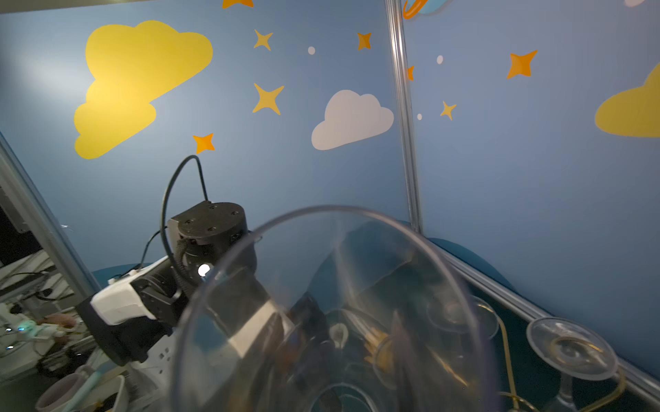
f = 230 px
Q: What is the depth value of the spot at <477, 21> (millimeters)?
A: 529 mm
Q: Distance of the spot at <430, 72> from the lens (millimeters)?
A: 692 mm
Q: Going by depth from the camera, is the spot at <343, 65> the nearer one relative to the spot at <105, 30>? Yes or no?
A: No
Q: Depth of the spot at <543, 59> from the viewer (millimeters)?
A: 442 mm
